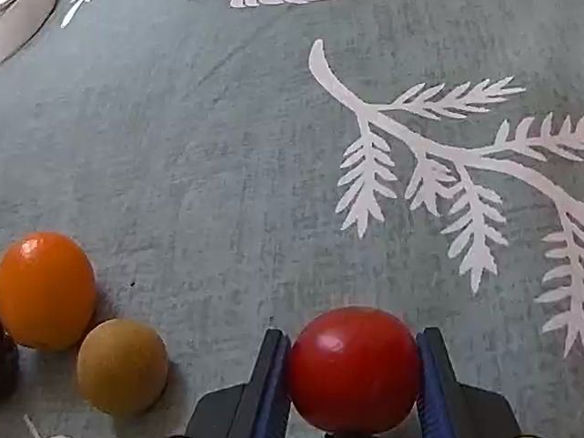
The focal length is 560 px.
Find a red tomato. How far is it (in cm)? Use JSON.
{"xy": [354, 370], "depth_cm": 10.5}
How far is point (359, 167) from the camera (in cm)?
18.9
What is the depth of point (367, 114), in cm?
20.6
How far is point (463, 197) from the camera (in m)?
0.170
